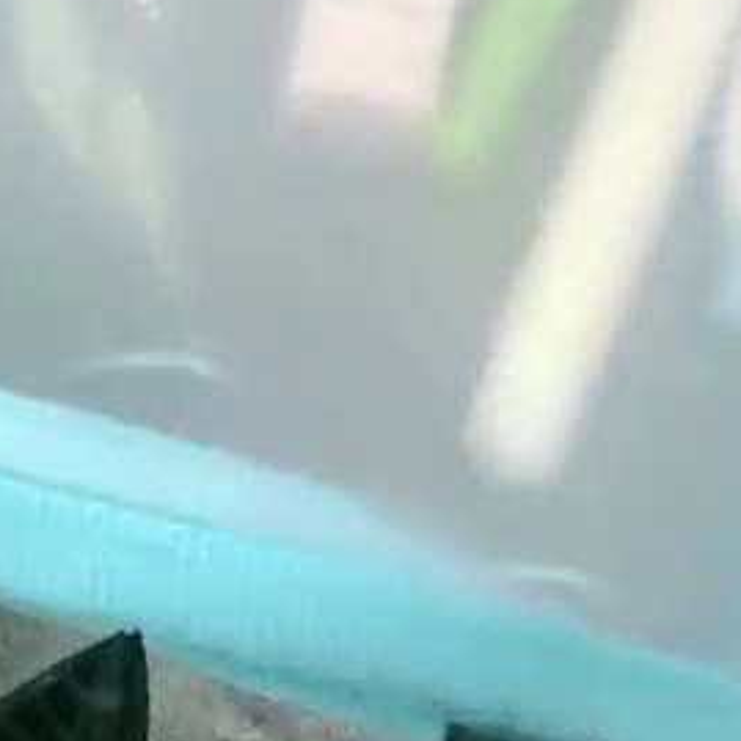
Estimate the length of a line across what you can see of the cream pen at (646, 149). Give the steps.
Actual size ≈ 1.6 cm
Edges: (583, 126), (686, 164)
Size in pixels = √((686 - 583)² + (164 - 126)²) = 110 px
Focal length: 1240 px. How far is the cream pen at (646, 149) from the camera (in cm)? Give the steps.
Depth = focal length · actual size / size in pixels = 1240 · 1.6 / 110 = 18.0 cm
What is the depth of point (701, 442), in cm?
18.3
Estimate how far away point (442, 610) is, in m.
0.109
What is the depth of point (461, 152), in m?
0.183
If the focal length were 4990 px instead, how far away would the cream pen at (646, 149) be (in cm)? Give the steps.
Depth = focal length · actual size / size in pixels = 4990 · 1.6 / 110 = 72.6 cm
